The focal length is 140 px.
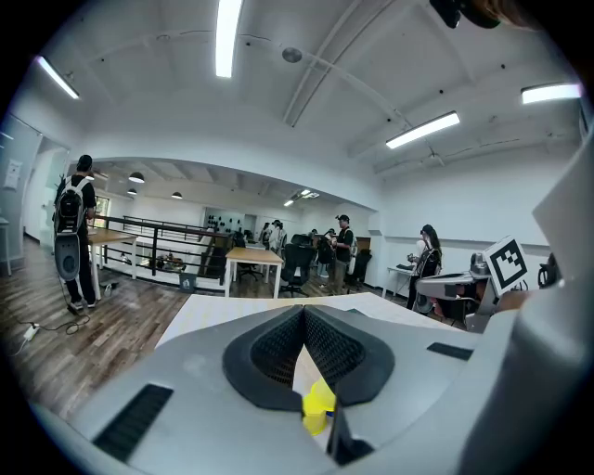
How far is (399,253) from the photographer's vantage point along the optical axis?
9.219 feet

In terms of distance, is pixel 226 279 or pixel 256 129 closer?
pixel 226 279

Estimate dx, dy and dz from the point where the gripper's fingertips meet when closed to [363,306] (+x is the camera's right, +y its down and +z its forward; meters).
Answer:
(0.367, 0.342, 0.618)

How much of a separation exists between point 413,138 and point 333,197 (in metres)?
1.752

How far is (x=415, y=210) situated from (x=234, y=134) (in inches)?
149.56

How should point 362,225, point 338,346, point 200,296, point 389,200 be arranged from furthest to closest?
point 362,225 > point 389,200 > point 200,296 > point 338,346

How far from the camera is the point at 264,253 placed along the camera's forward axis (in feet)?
7.689

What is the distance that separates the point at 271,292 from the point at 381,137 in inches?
140.24

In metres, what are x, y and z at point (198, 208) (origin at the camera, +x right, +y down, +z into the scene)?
(-3.515, -1.069, 4.238)

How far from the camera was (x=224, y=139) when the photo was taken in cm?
187.7

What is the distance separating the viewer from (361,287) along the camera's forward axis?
3279 millimetres

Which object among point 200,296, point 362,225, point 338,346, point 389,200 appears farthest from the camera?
point 362,225

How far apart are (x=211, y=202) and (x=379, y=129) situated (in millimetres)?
5126

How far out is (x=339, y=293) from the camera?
253.3 cm

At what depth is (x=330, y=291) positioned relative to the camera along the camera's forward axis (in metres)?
2.686

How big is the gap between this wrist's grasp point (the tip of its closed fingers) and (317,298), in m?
0.757

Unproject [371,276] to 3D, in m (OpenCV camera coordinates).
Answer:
(1.872, 0.959, 3.305)

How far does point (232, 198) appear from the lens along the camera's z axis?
4.565 m

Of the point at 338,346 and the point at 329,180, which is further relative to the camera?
the point at 329,180

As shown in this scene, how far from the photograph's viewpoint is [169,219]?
3763 millimetres

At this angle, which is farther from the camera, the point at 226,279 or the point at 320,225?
the point at 320,225

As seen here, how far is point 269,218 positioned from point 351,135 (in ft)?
11.812

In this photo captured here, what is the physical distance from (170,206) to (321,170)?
498.4 cm

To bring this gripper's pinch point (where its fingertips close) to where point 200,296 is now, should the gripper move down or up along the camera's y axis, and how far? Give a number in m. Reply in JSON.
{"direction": "down", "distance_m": 0.221}

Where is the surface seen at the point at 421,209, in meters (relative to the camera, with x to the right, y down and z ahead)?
(2.554, -0.616, 2.332)

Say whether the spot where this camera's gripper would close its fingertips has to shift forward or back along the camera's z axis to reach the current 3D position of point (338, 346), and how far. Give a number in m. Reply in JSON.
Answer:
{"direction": "back", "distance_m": 0.044}

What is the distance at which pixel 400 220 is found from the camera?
9.166ft
